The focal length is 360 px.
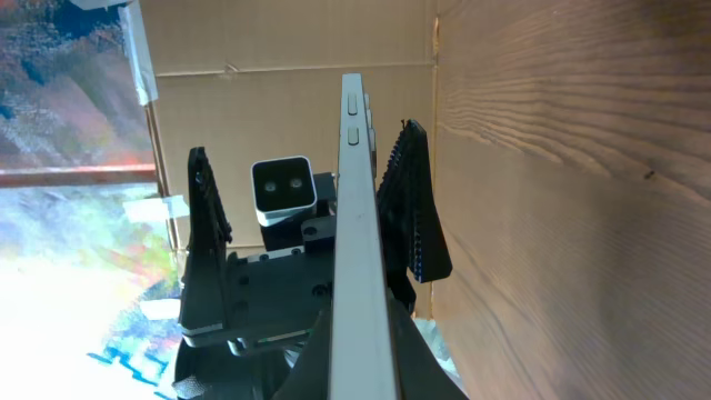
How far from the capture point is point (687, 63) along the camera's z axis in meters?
0.20

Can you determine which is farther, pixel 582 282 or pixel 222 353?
pixel 582 282

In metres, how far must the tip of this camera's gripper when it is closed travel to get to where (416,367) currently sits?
0.03

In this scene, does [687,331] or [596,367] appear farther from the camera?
[596,367]

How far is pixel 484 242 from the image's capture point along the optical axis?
1.683 ft

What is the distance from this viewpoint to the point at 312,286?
0.19 metres

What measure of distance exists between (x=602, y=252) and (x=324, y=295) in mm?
229

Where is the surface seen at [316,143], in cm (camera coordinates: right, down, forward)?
(-7.6, -11.5, 76.3)

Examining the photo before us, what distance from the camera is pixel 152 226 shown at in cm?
82.4

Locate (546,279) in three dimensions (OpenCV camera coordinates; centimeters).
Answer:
(19.4, 8.1, 35.9)

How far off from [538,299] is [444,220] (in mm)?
345

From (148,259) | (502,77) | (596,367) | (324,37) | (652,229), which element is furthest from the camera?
(148,259)

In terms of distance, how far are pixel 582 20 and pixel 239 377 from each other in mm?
372

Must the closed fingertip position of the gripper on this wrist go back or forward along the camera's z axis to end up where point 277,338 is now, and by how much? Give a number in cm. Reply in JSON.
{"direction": "forward", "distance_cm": 8.3}

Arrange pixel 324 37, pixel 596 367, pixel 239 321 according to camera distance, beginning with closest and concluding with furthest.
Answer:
pixel 239 321 < pixel 596 367 < pixel 324 37

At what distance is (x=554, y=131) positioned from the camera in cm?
33.3

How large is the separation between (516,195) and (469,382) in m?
0.37

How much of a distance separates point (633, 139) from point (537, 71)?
14.5 centimetres

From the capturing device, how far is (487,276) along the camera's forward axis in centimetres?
51.3

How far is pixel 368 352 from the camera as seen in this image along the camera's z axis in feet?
0.22

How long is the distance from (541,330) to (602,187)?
6.93 inches

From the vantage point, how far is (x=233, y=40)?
71.8 cm

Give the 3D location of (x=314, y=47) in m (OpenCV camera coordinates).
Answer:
(-0.074, -0.301, 0.716)

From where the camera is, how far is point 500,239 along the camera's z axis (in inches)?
18.18

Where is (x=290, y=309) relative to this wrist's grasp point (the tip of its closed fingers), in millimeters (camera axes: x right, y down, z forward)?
(-30, 20, 83)

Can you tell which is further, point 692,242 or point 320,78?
point 320,78

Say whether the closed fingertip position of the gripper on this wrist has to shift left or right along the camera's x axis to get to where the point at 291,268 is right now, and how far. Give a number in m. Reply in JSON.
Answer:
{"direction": "left", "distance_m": 0.034}
